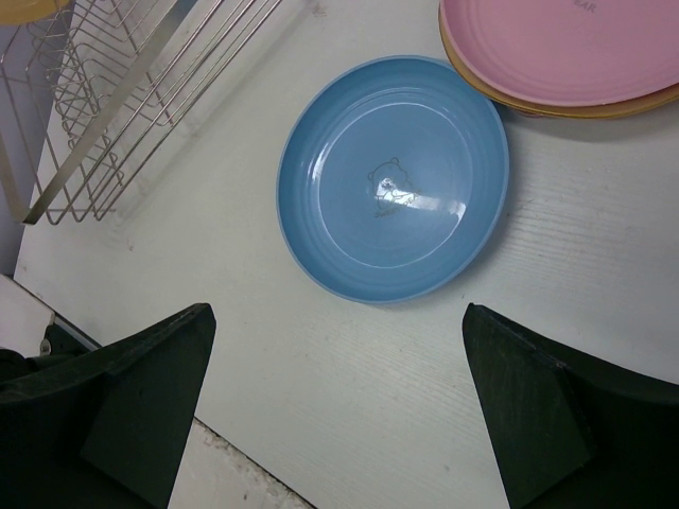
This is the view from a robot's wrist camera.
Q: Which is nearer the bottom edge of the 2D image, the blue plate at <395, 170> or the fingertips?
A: The fingertips are closer to the bottom edge than the blue plate at <395, 170>.
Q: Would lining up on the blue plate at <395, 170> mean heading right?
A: yes
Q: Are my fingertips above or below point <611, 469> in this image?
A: The fingertips appear above point <611, 469> in the image.
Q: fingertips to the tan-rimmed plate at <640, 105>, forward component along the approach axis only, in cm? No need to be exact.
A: 14 centimeters ahead.
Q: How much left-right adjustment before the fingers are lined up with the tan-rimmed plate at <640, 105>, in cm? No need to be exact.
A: Approximately 17 centimeters right.
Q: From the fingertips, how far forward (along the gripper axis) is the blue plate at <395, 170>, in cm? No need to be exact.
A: Around 20 centimeters to go.
